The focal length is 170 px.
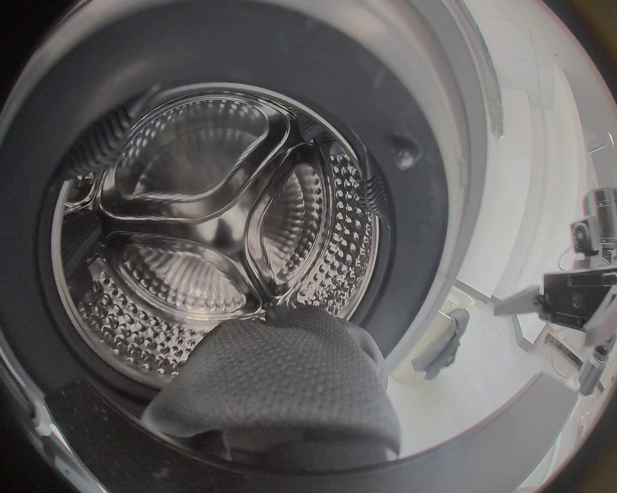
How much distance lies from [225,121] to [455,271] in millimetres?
425

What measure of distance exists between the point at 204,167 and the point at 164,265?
0.205m

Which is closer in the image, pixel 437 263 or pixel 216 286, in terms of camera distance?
pixel 437 263

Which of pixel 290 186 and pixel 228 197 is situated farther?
pixel 290 186

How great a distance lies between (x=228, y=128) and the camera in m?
0.243

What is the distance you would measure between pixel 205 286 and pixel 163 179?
0.765 ft

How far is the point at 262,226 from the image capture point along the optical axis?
32.9cm

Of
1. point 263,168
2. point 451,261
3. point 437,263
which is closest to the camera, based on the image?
point 437,263

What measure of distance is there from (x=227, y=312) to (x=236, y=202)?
0.277 m

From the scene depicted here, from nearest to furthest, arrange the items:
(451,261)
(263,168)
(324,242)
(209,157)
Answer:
(451,261) < (209,157) < (263,168) < (324,242)

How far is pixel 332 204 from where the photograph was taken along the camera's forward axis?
15.19 inches

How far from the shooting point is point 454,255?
0.483ft

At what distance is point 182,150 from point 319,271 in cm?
38.4

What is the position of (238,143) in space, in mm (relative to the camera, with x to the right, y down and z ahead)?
(-124, -184, 257)

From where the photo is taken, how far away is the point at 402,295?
0.497 ft

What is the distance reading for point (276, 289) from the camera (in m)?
0.420

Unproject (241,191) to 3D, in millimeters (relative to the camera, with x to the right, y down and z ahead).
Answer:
(-117, -99, 278)

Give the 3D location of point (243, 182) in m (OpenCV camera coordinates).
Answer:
(-0.115, -0.114, 0.276)

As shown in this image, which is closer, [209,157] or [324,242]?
[209,157]

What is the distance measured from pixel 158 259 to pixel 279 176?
0.291m

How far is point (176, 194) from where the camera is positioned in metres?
0.227

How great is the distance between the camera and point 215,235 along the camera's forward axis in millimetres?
279

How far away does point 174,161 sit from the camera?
0.705ft
